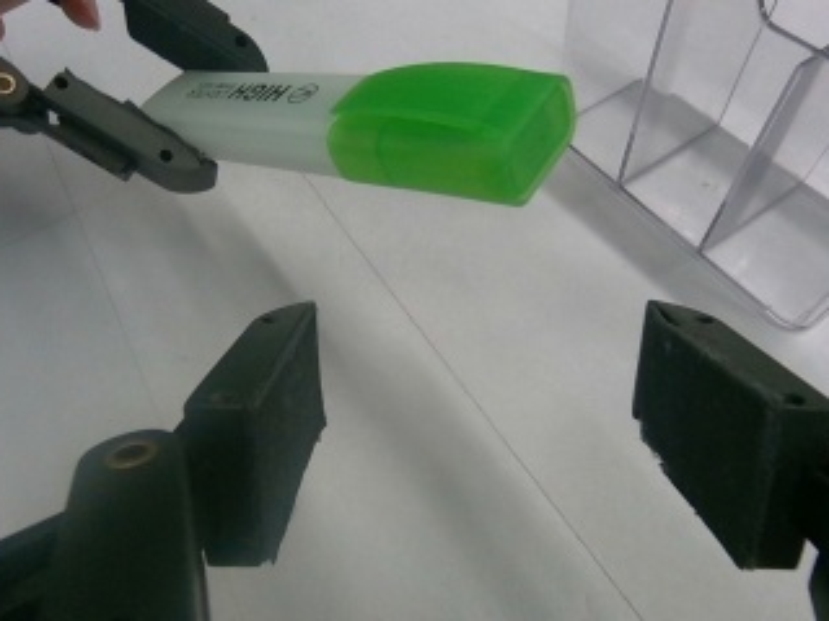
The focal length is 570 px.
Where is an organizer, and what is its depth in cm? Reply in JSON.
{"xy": [778, 115], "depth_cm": 14.6}
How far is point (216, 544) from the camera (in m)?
0.07
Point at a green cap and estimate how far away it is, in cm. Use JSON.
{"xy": [446, 128], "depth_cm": 9.2}
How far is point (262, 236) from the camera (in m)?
0.23
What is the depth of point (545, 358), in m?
0.19
